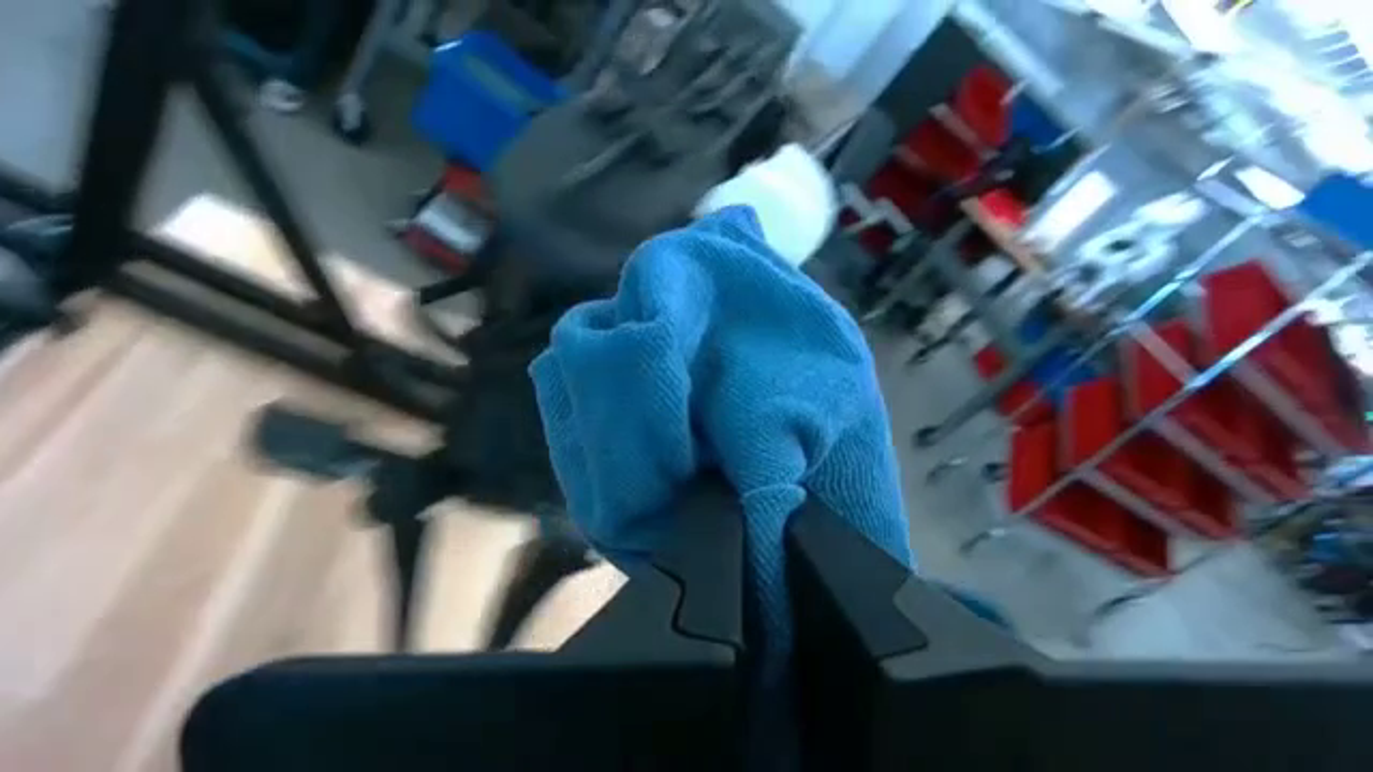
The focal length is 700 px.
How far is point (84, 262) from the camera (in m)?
0.532
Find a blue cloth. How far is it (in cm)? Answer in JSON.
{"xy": [719, 408], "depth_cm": 10.6}
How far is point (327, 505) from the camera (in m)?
0.542
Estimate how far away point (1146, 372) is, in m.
2.720
